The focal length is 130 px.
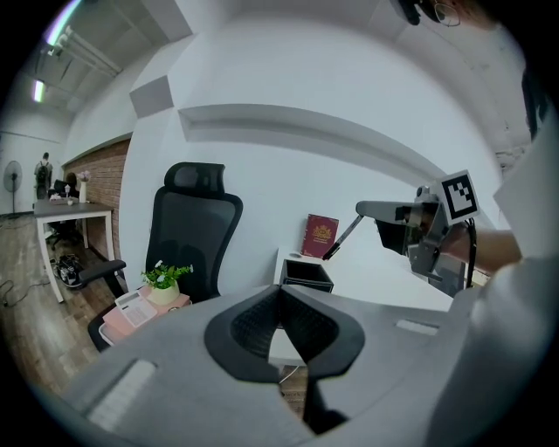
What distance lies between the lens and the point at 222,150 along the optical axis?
69.1 cm

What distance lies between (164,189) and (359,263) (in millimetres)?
1161

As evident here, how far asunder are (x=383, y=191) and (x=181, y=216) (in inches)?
45.80

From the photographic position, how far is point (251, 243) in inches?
29.03

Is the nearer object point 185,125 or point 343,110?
point 343,110

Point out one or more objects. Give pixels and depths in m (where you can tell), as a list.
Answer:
- thin dark pen (343,237)
- black office chair (196,227): 0.564 m
- black square pen holder (307,274): 0.281 m

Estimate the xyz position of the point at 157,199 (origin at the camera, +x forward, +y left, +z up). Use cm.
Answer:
(56.3, 66.9, 12.6)

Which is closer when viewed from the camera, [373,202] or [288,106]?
[373,202]

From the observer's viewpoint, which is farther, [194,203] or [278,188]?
[278,188]

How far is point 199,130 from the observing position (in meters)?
0.68

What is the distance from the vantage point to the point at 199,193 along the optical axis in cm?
57.8

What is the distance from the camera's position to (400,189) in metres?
0.69

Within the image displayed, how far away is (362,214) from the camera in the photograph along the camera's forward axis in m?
0.19

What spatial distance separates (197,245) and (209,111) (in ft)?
2.46

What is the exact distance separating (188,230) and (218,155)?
465 mm

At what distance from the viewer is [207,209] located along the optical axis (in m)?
0.58

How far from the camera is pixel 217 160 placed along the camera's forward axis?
2.288ft

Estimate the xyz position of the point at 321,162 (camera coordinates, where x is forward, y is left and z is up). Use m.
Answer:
(0.689, -0.236, 0.338)
